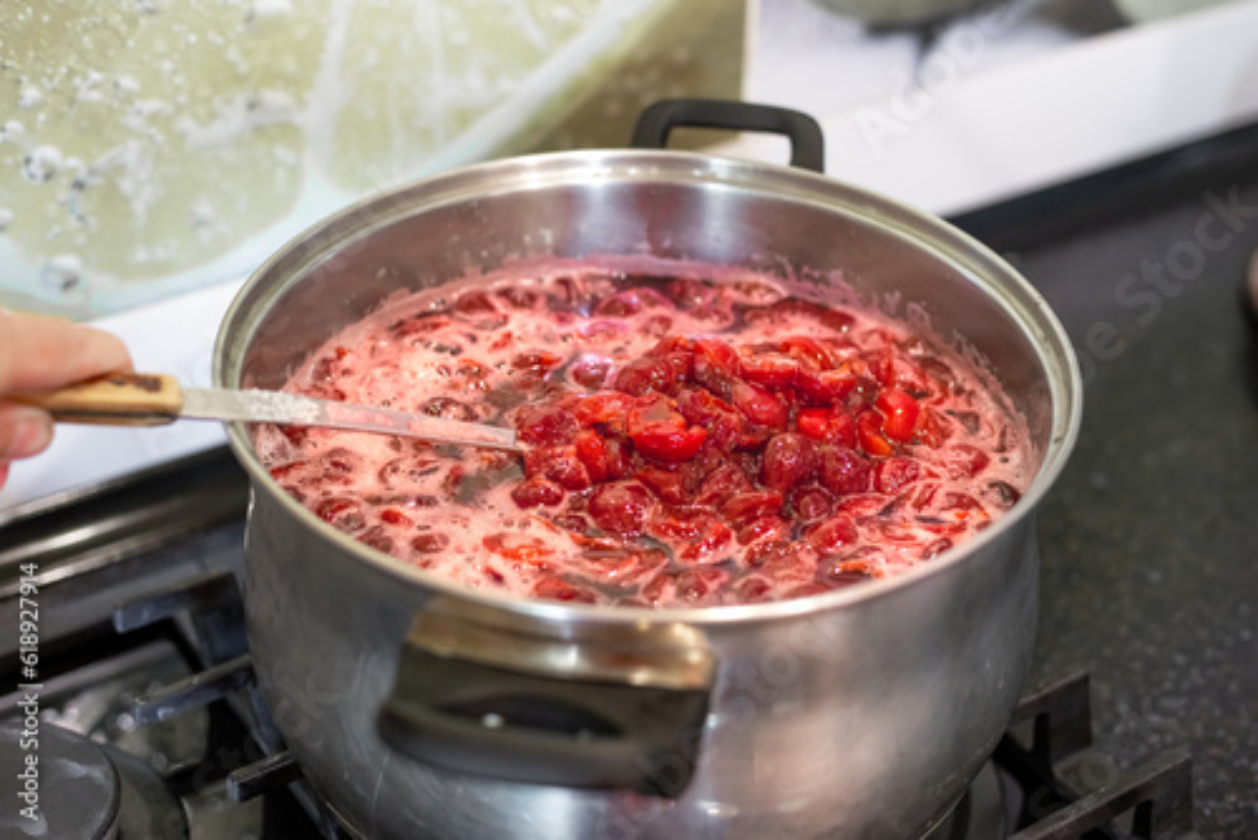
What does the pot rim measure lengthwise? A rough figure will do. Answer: 309 mm
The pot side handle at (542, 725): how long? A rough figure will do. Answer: 84 mm
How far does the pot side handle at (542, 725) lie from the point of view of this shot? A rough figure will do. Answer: 550 mm
